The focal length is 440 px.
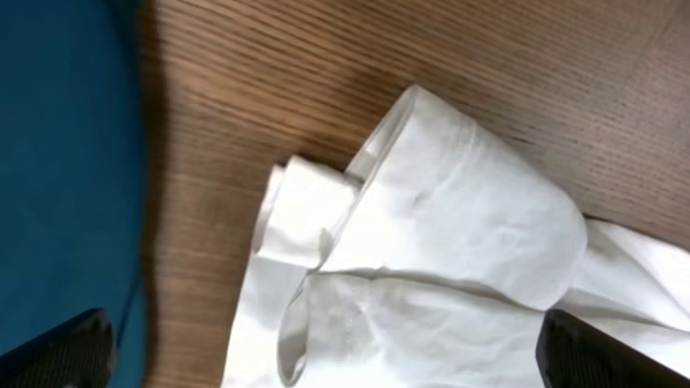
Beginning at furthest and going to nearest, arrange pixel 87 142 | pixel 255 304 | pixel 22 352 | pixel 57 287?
pixel 255 304 > pixel 57 287 > pixel 87 142 > pixel 22 352

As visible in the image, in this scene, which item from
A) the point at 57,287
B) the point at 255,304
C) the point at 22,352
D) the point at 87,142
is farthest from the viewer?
the point at 255,304

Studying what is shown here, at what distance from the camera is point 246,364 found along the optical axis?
0.643ft

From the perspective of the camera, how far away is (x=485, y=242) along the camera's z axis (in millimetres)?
172

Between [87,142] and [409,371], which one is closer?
[87,142]

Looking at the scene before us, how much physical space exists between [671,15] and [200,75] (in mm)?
175

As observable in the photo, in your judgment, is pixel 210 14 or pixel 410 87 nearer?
pixel 210 14

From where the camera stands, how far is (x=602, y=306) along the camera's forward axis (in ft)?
0.711

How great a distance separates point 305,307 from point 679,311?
192 millimetres

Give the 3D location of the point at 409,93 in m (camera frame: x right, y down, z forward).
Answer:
(0.022, -0.035, 0.153)

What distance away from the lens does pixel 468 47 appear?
6.16 inches

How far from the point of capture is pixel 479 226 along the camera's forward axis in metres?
0.168

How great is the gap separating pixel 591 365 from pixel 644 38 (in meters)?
0.145

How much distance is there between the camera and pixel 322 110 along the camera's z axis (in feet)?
0.512

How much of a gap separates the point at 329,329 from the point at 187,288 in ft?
0.196

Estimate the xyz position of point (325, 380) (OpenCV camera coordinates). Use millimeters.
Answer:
(-8, 74, 177)

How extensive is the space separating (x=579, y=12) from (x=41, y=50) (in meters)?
0.176

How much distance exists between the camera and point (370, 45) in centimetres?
15.0

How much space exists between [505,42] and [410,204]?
0.068 m

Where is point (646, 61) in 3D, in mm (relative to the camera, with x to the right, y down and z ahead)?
(118, -52, 172)

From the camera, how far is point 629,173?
195mm

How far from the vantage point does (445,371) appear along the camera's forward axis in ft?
0.632

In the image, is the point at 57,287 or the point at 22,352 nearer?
the point at 22,352
